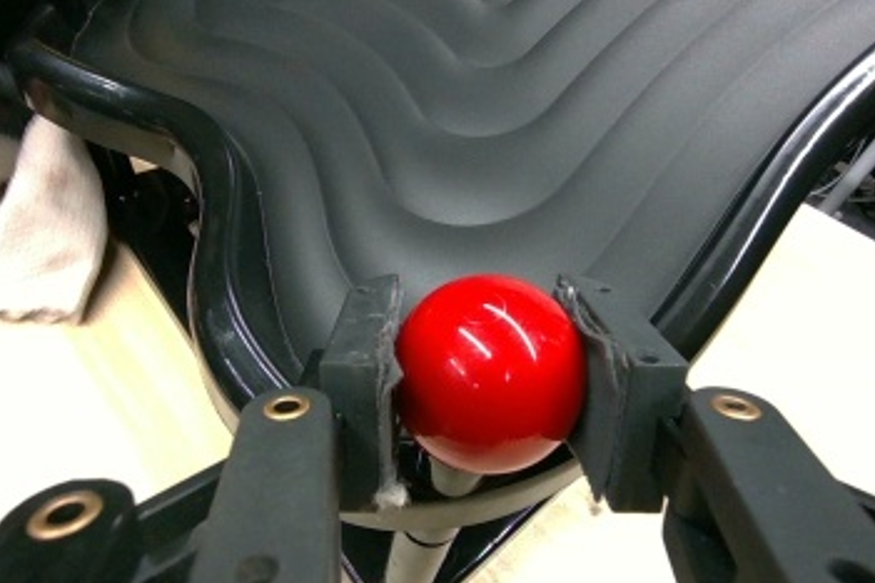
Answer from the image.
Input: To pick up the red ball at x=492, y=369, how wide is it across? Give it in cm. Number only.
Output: 2.9
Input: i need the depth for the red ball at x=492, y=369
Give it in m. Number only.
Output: 0.083
